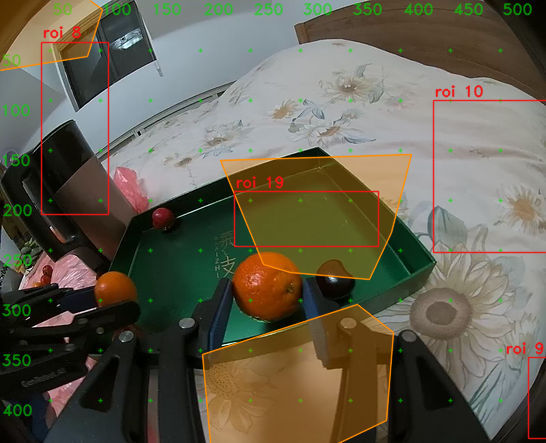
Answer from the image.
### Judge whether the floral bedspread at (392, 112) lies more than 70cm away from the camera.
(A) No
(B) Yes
(A)

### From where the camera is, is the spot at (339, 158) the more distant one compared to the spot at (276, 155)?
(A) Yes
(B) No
(B)

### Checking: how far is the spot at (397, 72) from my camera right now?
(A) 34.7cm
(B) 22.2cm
(A)

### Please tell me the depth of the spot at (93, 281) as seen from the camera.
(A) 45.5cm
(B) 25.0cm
(B)

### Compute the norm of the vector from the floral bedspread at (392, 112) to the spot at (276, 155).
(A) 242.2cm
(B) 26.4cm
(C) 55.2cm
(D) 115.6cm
(B)

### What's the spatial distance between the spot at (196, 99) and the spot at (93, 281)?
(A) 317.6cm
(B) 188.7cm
(B)

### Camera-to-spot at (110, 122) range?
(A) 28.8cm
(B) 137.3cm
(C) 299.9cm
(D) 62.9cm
(B)

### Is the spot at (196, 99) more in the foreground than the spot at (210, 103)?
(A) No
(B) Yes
(A)

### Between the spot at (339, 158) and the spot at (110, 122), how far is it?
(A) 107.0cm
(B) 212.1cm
(B)

